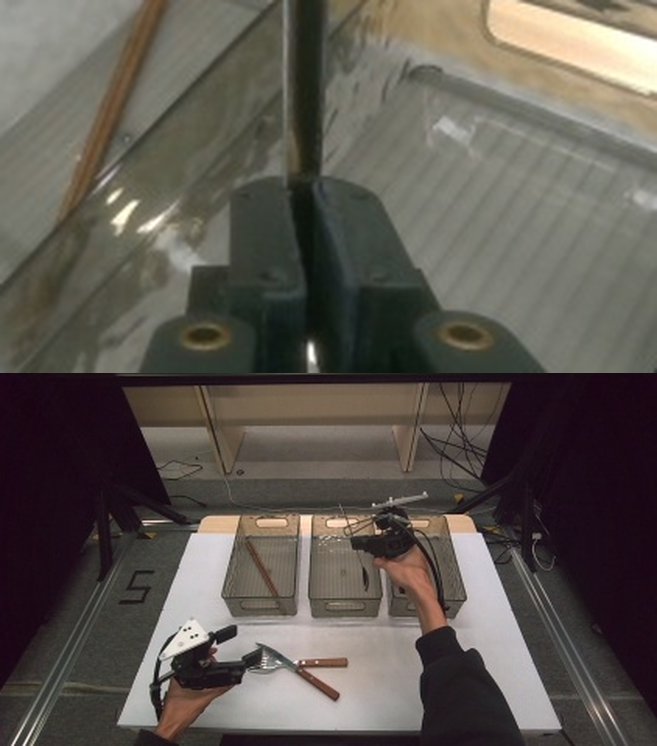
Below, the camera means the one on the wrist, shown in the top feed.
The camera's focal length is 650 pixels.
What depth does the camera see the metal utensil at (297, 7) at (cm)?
Roughly 8.6 centimeters.
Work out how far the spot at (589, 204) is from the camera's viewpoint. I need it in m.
Roughly 0.297 meters.
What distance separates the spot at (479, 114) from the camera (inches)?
Roughly 13.0 inches.
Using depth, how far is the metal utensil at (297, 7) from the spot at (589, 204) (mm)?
Roughly 243 millimeters.
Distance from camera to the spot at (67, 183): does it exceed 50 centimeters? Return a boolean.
False
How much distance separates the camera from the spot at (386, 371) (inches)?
Roughly 3.0 inches.
